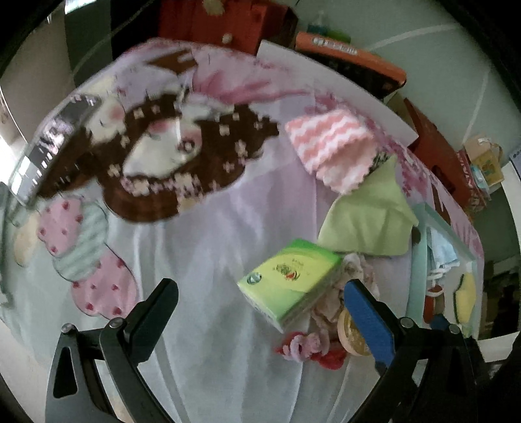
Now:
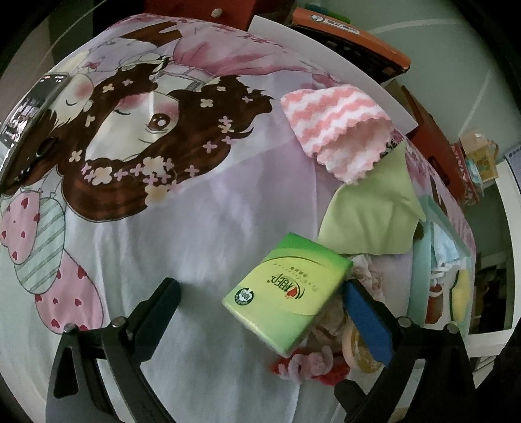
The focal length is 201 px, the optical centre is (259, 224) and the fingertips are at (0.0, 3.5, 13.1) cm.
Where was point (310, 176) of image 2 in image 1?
[311, 190]
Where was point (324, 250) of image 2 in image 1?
[321, 249]
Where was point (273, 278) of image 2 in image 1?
[277, 267]
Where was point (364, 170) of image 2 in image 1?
[356, 182]
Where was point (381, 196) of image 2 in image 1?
[375, 204]
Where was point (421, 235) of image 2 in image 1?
[419, 239]
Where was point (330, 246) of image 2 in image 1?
[326, 246]
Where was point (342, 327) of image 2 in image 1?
[339, 315]
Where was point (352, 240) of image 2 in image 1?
[346, 241]
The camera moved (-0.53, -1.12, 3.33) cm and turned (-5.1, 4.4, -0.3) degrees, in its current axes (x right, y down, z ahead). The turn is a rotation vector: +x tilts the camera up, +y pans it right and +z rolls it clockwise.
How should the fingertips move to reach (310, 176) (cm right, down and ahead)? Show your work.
Match in image 1: (311, 190)
Lens distortion: small
Without the rotation = (311, 190) rotated by (5.1, -4.4, 0.3) degrees = (296, 172)
Parallax in x = 296 - 310 = -14 px
Pixels from centre = 296 - 259 = 37 px
Depth = (focal length × move right - pixels from centre × move ahead) / parallax = (201 × (-0.53) - 37 × 3.33) / (-14) = (-106.53 - 123.21) / (-14) = -229.74 / (-14) = 16.4 cm
Right of the camera ≈ 4.3 cm
Down from the camera ≈ -4.1 cm
Offset = (right, down, depth) - fingertips = (4.3, -4.1, 16.4) - (0.0, 3.5, 13.1) = (4.3, -7.6, 3.3) cm
Between the fingers? no
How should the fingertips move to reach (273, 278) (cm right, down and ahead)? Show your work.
Match in image 1: (277, 267)
Lens distortion: small
Without the rotation = (277, 267) rotated by (5.1, -4.4, 0.3) degrees = (261, 249)
Parallax in y = 249 - 278 = -29 px
Pixels from centre = 249 - 224 = 25 px
Depth = (focal length × move down - pixels from centre × move ahead) / parallax = (201 × (-1.12) - 25 × 3.33) / (-29) = (-225.12 - 83.25) / (-29) = -308.37 / (-29) = 10.6 cm
Right of the camera ≈ 0.7 cm
Down from the camera ≈ 3.0 cm
Offset = (right, down, depth) - fingertips = (0.7, 3.0, 10.6) - (0.0, 3.5, 13.1) = (0.7, -0.5, -2.5) cm
Between the fingers? maybe
